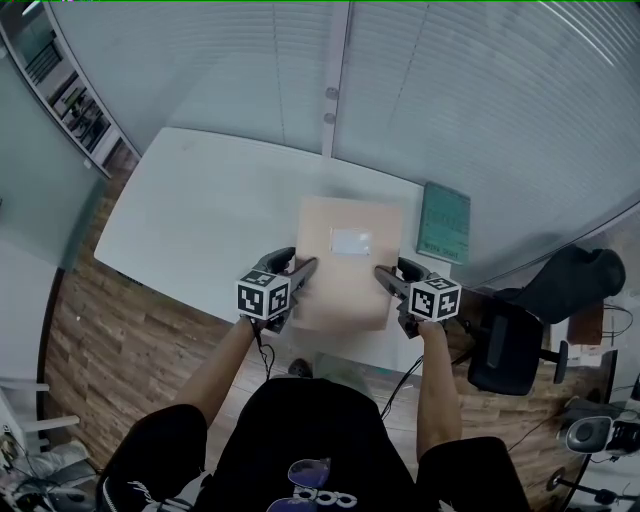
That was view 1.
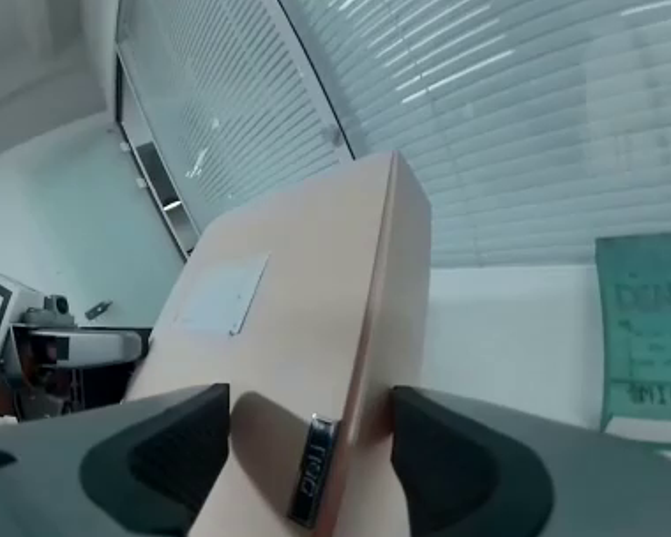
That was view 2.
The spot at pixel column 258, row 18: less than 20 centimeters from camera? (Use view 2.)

no

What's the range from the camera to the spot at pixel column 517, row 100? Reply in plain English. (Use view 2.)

Its depth is about 27.2 centimeters.

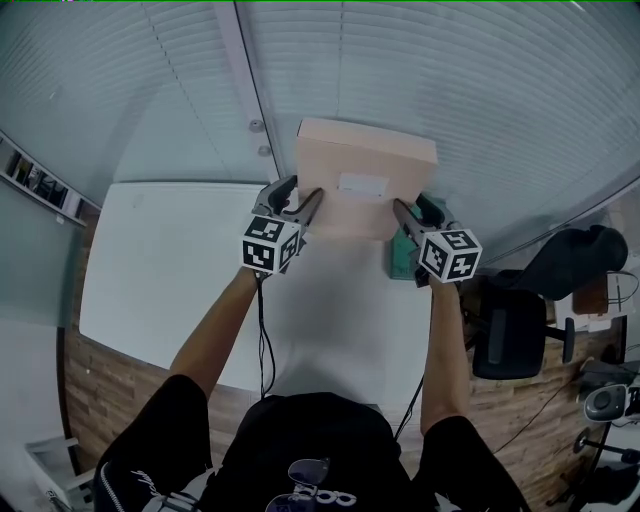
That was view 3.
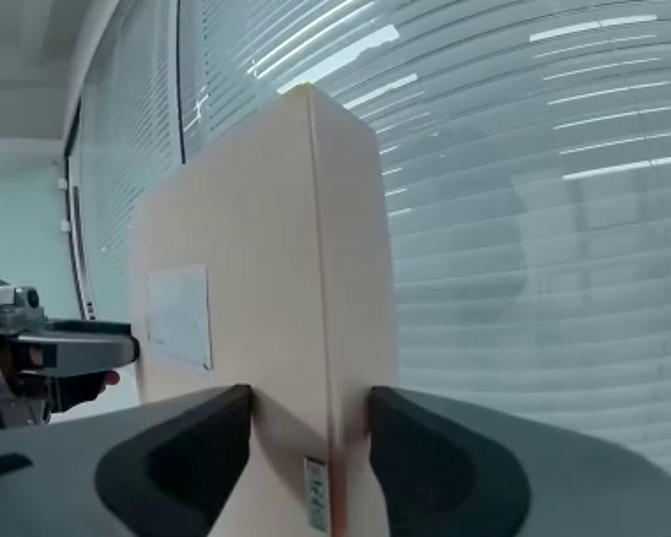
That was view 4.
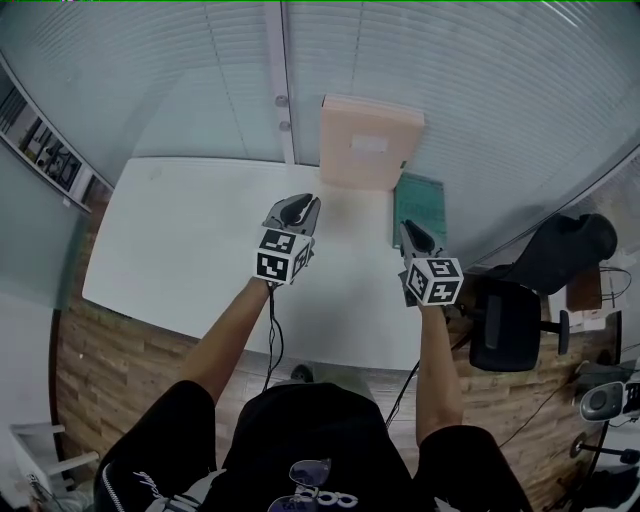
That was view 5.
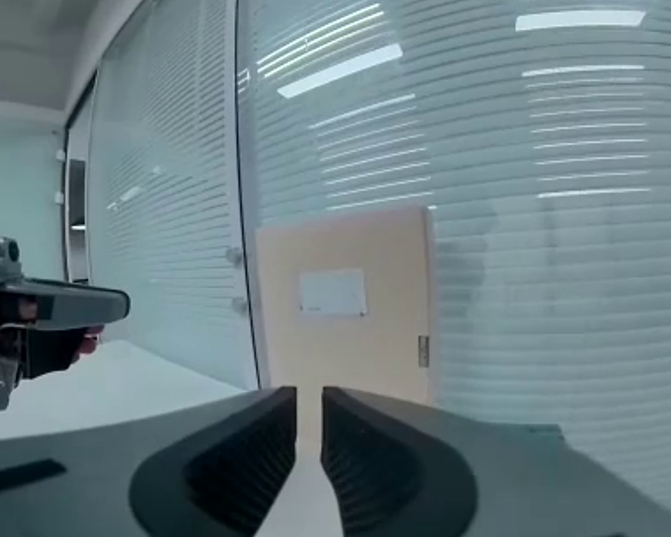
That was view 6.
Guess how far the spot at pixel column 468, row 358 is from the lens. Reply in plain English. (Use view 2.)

It's about 28.5 centimeters away.

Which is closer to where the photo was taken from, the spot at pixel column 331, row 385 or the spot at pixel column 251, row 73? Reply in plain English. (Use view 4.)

The nearer one is the spot at pixel column 331, row 385.

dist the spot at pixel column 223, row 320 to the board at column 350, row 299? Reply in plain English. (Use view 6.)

35.9 centimeters or so.

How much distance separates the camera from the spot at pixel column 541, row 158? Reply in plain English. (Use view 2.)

The camera is 29.1 centimeters from the spot at pixel column 541, row 158.

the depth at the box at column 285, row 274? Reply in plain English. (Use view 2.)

It's about 11.6 centimeters away.

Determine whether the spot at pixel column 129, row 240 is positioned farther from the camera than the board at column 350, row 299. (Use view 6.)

yes

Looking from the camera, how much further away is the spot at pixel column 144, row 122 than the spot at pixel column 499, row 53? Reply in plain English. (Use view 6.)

The spot at pixel column 144, row 122 is 40.6 centimeters farther back.

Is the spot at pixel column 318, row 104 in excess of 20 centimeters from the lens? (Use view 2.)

yes

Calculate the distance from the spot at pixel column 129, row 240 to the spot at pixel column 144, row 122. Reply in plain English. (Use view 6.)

About 41.1 centimeters.

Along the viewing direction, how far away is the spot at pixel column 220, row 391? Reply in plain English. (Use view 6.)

Close to 52.1 centimeters.

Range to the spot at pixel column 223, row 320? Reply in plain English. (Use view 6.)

55.0 centimeters or so.

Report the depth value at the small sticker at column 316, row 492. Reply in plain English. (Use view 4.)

That's 8.9 centimeters.

